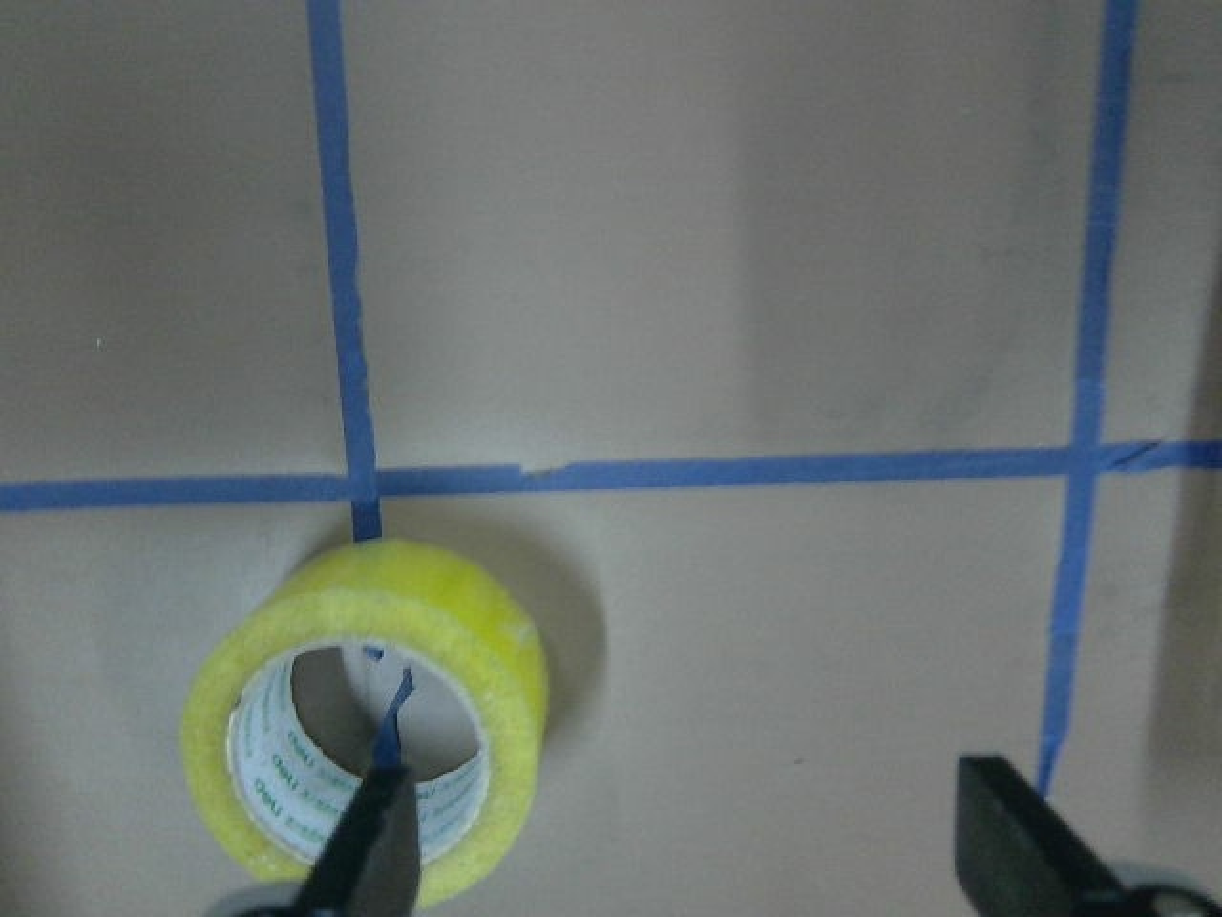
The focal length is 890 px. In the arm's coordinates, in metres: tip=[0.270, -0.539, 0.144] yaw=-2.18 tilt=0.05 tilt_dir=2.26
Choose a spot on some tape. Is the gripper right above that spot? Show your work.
Tape: pixel (270, 791)
Where the gripper would land: (657, 563)
Gap right in the image ≈ -0.128 m
Gap up in the image ≈ -0.066 m
Image right, in the arm's axes = (cos(yaw), sin(yaw)) = (cos(-2.18), sin(-2.18)) = (-0.572, -0.820)
Image up, in the arm's axes = (-sin(yaw), cos(yaw)) = (0.820, -0.572)
Move = gap right · image right + gap up · image up = -0.128 · (-0.572, -0.820) + (-0.066) · (0.820, -0.572) = (0.019, 0.143) m
Target = tip + move = (0.270, -0.539) + (0.019, 0.143) = (0.289, -0.396) m
Length of the move = √(0.019² + 0.143²) = 0.144 m
Lined up (within 0.02 m)? 0.144 ≥ 0.02, so no
